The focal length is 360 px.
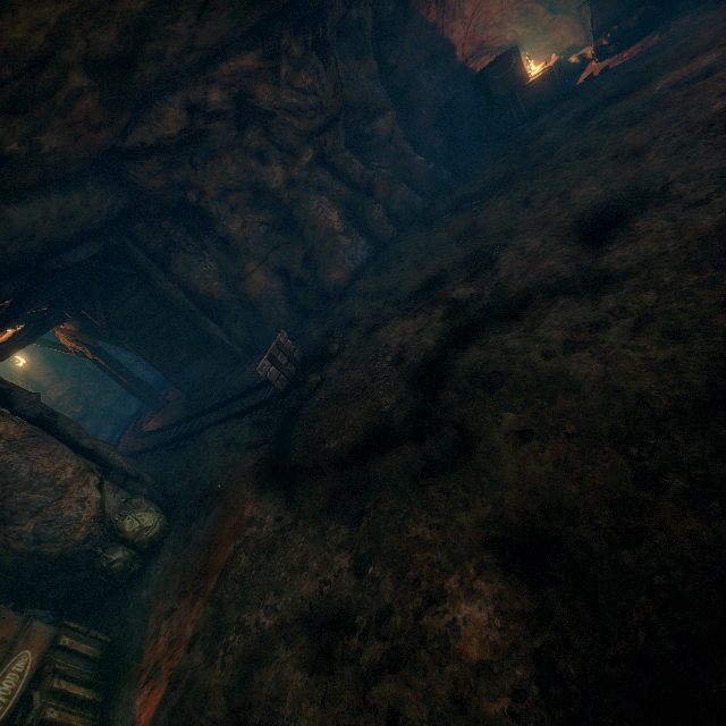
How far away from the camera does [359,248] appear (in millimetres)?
9430

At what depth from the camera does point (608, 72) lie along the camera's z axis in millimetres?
8953

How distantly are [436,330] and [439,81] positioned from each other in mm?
12297

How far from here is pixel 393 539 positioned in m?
2.88

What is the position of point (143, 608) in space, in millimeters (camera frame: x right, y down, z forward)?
(-2610, 2920, 4316)

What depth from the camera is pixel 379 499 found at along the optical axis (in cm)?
333

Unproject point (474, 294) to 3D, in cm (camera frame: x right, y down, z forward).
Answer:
(149, -92, 484)

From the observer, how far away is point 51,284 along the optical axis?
8984 mm

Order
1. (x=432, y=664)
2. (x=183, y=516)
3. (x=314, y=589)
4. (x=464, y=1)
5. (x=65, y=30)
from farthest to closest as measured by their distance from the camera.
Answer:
1. (x=464, y=1)
2. (x=183, y=516)
3. (x=65, y=30)
4. (x=314, y=589)
5. (x=432, y=664)

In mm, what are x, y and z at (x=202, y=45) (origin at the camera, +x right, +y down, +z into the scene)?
(-2520, -4978, 5699)

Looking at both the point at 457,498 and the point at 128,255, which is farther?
the point at 128,255

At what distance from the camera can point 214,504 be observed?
482 cm

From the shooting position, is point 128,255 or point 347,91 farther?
point 347,91

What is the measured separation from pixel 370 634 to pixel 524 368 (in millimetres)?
2390

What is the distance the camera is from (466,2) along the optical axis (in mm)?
11828

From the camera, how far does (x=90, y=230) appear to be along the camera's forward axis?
7.85 meters

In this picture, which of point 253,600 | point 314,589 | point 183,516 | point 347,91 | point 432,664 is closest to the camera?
point 432,664

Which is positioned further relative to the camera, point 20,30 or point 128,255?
point 128,255

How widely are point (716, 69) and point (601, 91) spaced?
2.90 metres

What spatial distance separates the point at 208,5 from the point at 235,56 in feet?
7.49

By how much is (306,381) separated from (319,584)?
3.03 meters

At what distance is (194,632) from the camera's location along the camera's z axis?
347cm

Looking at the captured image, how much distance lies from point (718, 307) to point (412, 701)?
10.6ft
